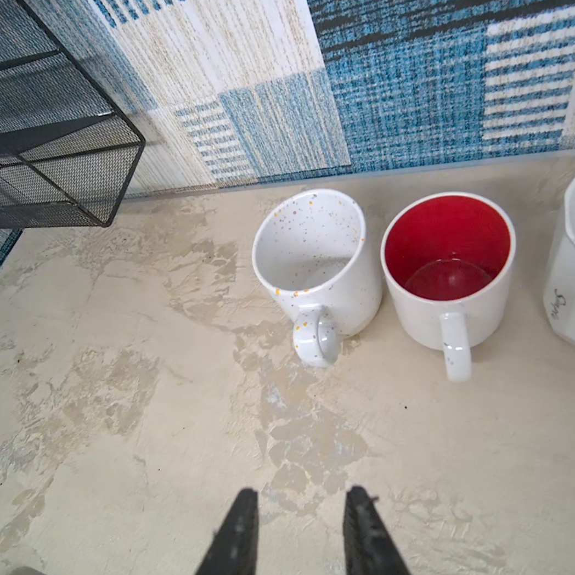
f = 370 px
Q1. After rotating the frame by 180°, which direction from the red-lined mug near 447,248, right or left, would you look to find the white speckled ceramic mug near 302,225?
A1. Right.

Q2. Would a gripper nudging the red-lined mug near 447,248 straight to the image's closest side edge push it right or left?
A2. Right.

